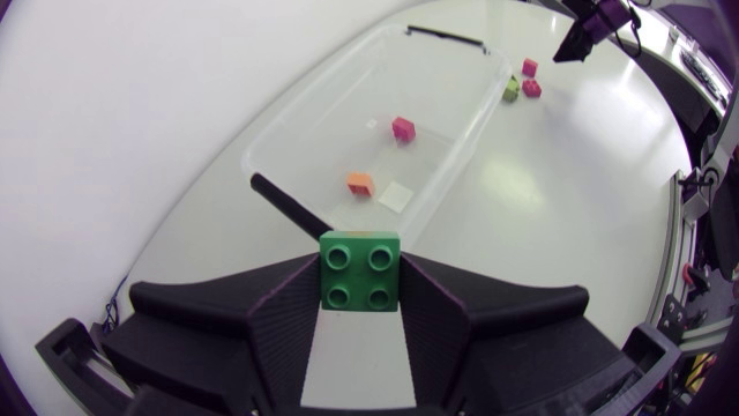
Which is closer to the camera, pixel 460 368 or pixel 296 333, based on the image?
pixel 460 368

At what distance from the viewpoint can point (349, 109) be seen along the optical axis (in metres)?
0.337

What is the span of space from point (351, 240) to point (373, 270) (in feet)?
0.048

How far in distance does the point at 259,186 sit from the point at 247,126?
42.8 centimetres

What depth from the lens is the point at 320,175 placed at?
440 millimetres

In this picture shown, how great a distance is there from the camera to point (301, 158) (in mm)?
310

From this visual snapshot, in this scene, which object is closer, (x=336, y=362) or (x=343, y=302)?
(x=343, y=302)

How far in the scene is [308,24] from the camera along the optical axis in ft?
1.794

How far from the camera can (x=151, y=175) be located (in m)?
0.443

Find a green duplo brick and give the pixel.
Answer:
(359, 268)

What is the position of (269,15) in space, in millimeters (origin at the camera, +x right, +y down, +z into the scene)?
(-196, -381, 462)

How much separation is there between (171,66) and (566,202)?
0.728 m

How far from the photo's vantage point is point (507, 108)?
16.38 inches

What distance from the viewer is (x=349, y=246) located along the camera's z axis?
9.9 cm

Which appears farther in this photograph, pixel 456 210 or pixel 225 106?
pixel 225 106

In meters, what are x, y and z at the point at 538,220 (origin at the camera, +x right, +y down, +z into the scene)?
(0.259, 0.046, 0.311)

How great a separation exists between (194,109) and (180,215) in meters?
0.238

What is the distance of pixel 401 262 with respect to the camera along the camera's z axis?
0.319ft
